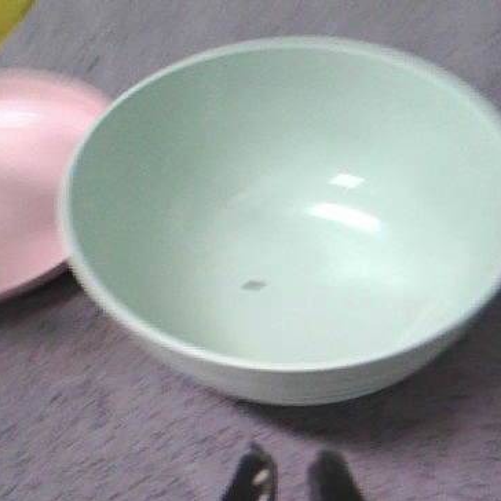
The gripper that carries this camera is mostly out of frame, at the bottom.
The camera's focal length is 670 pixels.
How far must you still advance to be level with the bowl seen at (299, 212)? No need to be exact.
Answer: 28 cm or so.
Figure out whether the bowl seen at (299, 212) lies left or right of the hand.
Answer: Confirmed: right.
